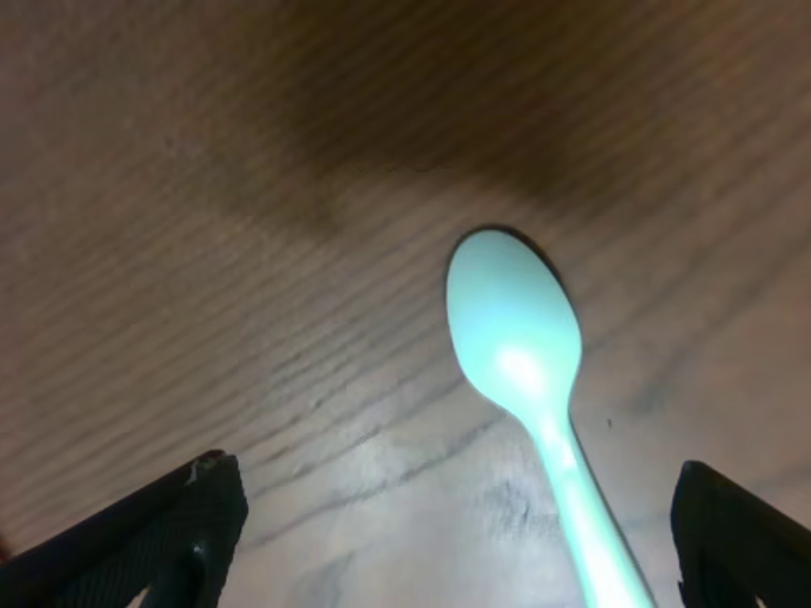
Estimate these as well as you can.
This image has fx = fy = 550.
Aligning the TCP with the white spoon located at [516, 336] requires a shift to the right.
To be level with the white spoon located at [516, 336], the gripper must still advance 55 mm.
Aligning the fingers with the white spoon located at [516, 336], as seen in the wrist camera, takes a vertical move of 3 mm up.
